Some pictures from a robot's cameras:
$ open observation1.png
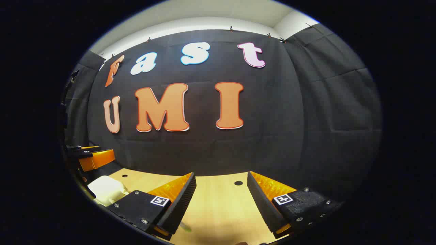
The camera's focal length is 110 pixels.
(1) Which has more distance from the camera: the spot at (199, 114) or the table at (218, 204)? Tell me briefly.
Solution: It would be the spot at (199, 114).
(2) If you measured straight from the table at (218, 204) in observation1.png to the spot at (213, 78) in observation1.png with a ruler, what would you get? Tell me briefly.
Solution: I'd say 75.1 centimetres.
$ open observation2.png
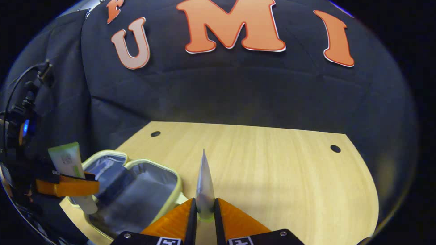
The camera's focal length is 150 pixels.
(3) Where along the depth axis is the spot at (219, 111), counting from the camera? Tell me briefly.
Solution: Depth: 66.9 centimetres.
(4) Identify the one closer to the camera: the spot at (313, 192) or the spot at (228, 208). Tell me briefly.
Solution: The nearer one is the spot at (228, 208).
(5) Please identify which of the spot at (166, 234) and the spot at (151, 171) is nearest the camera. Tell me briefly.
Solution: The spot at (166, 234) is the nearer one.
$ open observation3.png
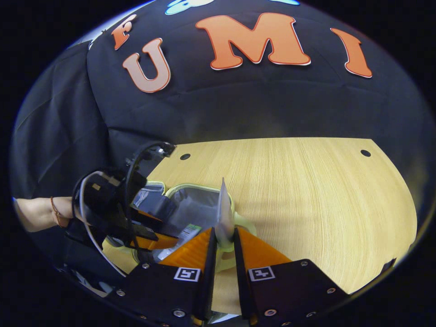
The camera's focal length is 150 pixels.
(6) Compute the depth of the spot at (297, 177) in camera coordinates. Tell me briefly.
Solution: The camera is 43.8 centimetres from the spot at (297, 177).
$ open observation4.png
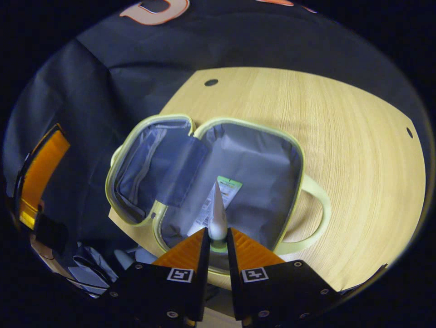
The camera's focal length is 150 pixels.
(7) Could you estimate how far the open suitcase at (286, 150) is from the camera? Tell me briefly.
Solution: Close to 25.3 centimetres.
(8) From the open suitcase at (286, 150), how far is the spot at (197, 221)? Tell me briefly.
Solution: Straight line: 22.7 centimetres.
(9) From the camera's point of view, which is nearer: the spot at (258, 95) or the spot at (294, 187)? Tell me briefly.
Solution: The spot at (294, 187) is closest.
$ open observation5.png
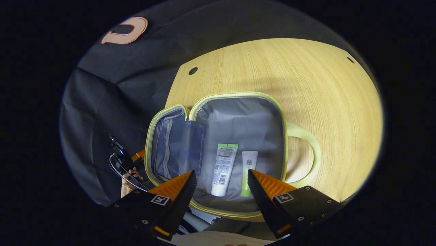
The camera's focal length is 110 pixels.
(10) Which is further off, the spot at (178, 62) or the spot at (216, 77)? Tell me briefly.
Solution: The spot at (178, 62) is further away.
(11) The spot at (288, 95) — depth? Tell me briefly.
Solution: Around 24.7 centimetres.
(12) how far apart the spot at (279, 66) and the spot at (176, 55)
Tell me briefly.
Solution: Just about 47.3 centimetres.
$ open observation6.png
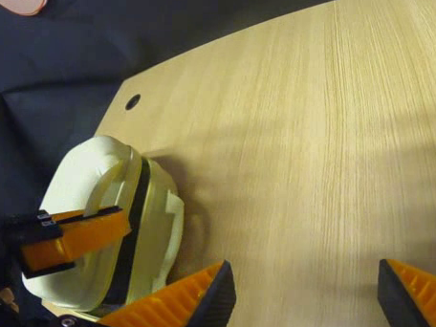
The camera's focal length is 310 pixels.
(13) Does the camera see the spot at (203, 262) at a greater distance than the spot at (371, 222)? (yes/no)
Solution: yes
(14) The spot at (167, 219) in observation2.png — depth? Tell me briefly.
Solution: Estimated at 8.3 centimetres.
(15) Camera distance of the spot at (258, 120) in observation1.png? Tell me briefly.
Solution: It's about 66.2 centimetres away.
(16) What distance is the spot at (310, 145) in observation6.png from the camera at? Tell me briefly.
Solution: Its depth is about 40.5 centimetres.
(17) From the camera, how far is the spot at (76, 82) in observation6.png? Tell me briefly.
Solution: About 84.2 centimetres.
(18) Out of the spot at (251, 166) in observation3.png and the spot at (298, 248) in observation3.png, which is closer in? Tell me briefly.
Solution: Going with the spot at (298, 248) in observation3.png.
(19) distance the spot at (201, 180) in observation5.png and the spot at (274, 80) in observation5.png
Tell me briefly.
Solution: roughly 39.4 centimetres
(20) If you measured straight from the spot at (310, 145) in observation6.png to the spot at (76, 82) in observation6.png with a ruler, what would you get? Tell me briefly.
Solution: The distance is about 75.7 centimetres.
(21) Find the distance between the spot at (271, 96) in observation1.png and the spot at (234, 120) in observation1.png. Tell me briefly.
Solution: About 31.4 centimetres.
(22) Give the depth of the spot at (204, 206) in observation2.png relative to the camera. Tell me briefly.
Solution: Depth: 11.0 centimetres.
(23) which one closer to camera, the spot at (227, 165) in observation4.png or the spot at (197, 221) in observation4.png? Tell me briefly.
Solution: I'd say the spot at (197, 221) in observation4.png.
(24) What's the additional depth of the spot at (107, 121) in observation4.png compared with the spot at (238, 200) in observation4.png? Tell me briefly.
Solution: by 30.7 centimetres
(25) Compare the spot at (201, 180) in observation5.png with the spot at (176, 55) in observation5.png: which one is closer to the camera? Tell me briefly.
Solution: It's the spot at (201, 180) in observation5.png.
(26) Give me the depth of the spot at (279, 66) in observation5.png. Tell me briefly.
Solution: It's about 27.6 centimetres away.
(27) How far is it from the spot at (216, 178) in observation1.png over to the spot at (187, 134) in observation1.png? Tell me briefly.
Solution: That's roughly 38.4 centimetres.
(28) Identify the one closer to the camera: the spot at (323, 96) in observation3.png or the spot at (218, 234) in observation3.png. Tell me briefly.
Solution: Going with the spot at (218, 234) in observation3.png.
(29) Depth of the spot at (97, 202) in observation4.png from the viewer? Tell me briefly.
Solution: Approximately 55.1 centimetres.
